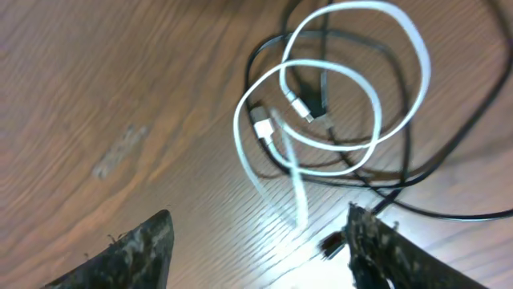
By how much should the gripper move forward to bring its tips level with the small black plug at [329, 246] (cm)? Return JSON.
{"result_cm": 12.0}
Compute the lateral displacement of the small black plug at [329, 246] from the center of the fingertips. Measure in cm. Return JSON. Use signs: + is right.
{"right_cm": 7.3}
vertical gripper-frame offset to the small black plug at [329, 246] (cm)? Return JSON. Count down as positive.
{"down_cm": 12.8}
